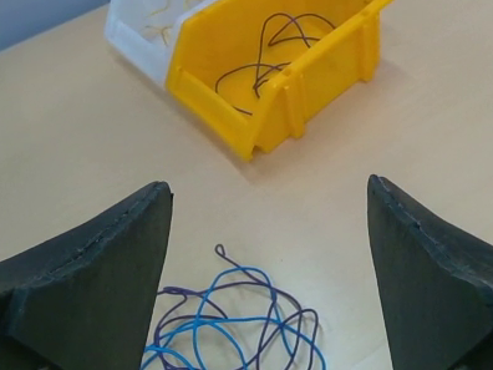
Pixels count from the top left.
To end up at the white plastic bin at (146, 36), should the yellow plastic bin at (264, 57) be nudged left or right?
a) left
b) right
a) left
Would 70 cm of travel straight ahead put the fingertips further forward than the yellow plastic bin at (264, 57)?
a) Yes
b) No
a) Yes
